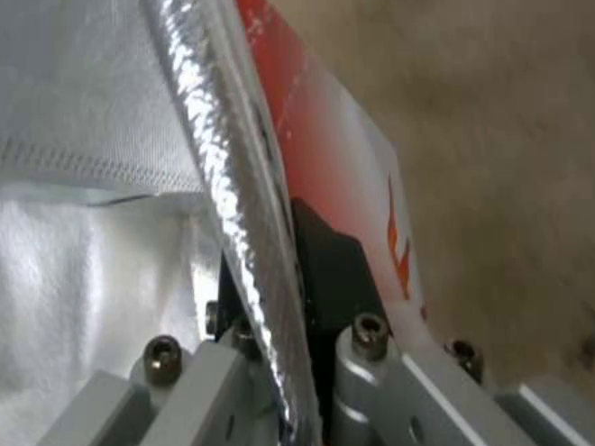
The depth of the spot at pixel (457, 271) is 66.1 centimeters.
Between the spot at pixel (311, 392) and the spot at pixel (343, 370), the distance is 0.9 centimeters.
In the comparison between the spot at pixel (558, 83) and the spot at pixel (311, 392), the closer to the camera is the spot at pixel (311, 392).
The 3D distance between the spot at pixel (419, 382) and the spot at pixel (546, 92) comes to 83.9 centimeters.
